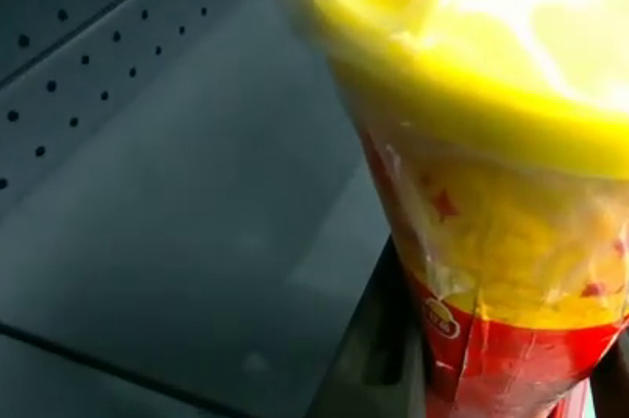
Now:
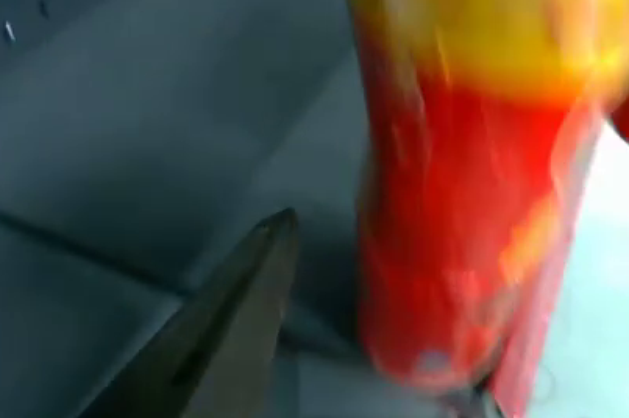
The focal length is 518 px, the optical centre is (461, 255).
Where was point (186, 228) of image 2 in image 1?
[223, 342]
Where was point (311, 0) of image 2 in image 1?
[328, 92]
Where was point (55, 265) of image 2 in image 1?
[94, 391]
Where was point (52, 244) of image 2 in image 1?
[90, 368]
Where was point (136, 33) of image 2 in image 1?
[161, 137]
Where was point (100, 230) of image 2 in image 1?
[137, 349]
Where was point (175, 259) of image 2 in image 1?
[214, 377]
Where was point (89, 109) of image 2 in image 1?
[120, 221]
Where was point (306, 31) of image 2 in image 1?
[326, 124]
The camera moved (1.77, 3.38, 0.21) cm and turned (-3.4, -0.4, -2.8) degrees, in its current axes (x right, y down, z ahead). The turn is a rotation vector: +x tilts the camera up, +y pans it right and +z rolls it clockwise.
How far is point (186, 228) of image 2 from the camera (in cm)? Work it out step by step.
Same point in image 1: (223, 342)
Lens distortion: small
Without the rotation = (223, 342) rotated by (3.4, 0.4, 2.8) degrees = (226, 299)
Disparity in y = 299 - 228 = 71 px
Pixels from centre = 299 - 255 = 44 px
Depth = (focal length * move down - pixels from centre * move ahead) / disparity = (518 * 3.38 - 44 * 0.21) / 71 = (1750.84 - 9.24) / 71 = 1741.6 / 71 = 24.5 cm
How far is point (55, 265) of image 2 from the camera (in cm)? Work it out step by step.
Same point in image 1: (94, 391)
Lens distortion: small
Without the rotation = (94, 391) rotated by (3.4, 0.4, 2.8) degrees = (99, 340)
Disparity in y = 340 - 265 = 75 px
Pixels from centre = 340 - 255 = 85 px
Depth = (focal length * move down - pixels from centre * move ahead) / disparity = (518 * 3.38 - 85 * 0.21) / 75 = (1750.84 - 17.85) / 75 = 1732.99 / 75 = 23.1 cm
